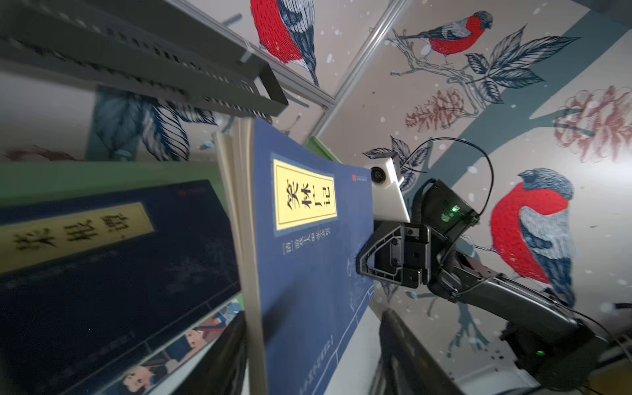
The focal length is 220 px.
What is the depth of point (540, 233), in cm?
59.8
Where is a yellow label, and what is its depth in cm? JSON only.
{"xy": [303, 190], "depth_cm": 12.0}
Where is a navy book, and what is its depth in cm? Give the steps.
Location: (119, 265)
Endpoints: (101, 194), (127, 370)
Span in pixels = sqrt((127 - 101)**2 + (370 - 194)**2) = 178 px
Real span ~ 12.3 cm
Distance from the camera = focal length * real span / span in pixels = 220 * 12.3 / 178 = 15.2 cm
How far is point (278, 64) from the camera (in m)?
0.55
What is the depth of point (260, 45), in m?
0.54
